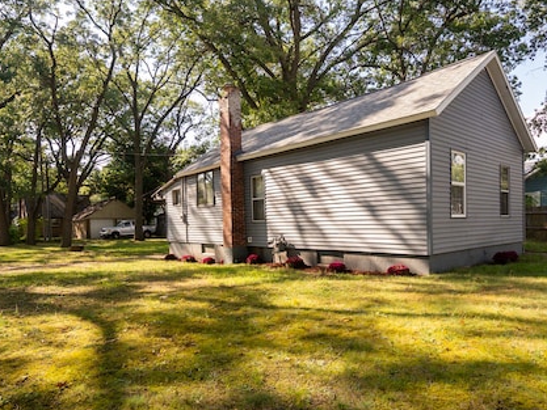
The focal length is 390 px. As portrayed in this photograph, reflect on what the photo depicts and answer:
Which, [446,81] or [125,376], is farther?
[446,81]

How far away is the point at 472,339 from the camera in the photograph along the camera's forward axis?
464 cm

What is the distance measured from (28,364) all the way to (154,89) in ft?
104

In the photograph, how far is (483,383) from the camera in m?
3.47

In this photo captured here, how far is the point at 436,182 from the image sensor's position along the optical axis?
941cm

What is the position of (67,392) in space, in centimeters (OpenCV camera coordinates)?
(-200, 184, 379)

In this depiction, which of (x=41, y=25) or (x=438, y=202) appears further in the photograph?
(x=41, y=25)

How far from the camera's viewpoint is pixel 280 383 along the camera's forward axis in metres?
3.72

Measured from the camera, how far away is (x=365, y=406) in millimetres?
3159

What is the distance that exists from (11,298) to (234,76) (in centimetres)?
1883

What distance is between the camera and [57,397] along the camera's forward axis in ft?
12.1

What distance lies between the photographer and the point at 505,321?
5323mm

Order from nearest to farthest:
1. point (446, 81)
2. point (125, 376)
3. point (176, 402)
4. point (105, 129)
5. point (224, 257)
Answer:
point (176, 402) < point (125, 376) < point (446, 81) < point (224, 257) < point (105, 129)

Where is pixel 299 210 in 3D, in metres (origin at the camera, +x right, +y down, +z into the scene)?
(0.87, 0.20, 12.42)

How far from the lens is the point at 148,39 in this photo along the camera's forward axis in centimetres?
2719

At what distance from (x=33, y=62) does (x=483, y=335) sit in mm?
26769

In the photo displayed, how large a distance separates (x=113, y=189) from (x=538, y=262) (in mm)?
40242

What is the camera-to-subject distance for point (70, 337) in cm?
556

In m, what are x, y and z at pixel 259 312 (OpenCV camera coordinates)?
(-0.23, 1.83, 6.49)

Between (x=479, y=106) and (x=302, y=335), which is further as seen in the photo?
(x=479, y=106)

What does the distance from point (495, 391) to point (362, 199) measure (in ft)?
24.5

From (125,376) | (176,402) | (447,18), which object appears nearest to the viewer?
(176,402)

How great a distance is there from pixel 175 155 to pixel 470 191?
114ft
